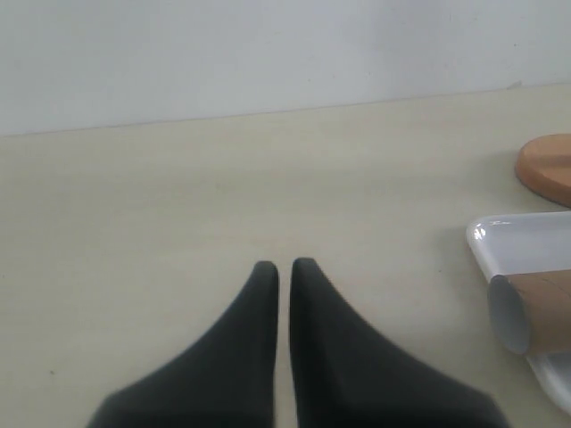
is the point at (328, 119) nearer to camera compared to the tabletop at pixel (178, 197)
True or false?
false

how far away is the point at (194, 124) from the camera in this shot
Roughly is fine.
roughly 67 centimeters

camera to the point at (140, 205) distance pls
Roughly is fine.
roughly 49 centimeters

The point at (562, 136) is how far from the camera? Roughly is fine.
roughly 50 centimeters

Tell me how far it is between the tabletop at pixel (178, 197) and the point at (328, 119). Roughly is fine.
roughly 26 centimeters

